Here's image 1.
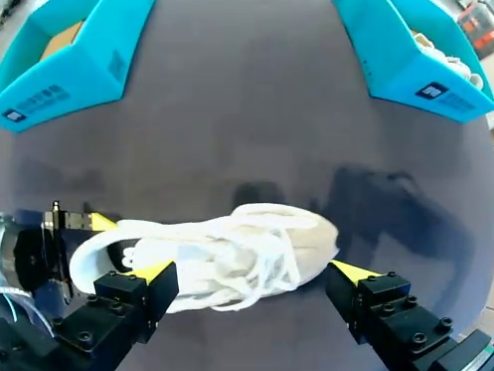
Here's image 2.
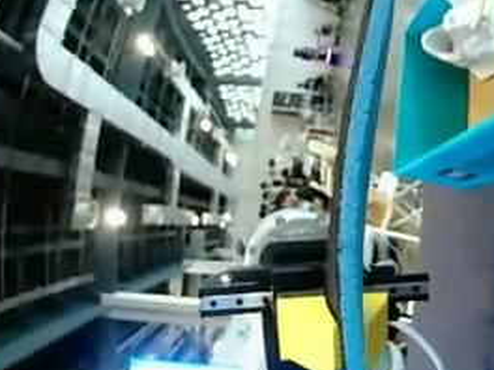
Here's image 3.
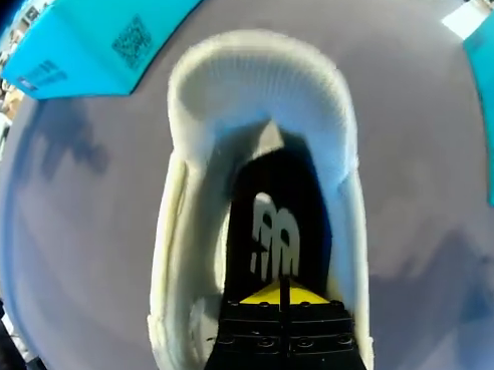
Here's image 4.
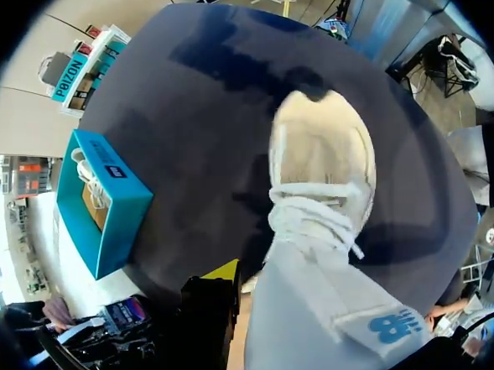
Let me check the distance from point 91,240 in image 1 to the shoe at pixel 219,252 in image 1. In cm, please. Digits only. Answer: 13.3
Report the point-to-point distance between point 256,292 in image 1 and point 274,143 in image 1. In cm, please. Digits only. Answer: 18.4
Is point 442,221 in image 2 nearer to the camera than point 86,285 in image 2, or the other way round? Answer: point 442,221 in image 2
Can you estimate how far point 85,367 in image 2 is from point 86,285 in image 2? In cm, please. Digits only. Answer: 147.9
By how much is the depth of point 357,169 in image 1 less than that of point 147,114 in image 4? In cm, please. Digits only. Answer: 15.0
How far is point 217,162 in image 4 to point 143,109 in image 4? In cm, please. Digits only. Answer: 30.4
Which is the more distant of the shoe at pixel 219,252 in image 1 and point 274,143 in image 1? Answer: point 274,143 in image 1
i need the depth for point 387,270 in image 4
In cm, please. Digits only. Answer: 30.3
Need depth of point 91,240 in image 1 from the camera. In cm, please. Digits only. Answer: 16.2
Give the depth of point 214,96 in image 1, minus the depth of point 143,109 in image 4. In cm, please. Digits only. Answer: -15.3
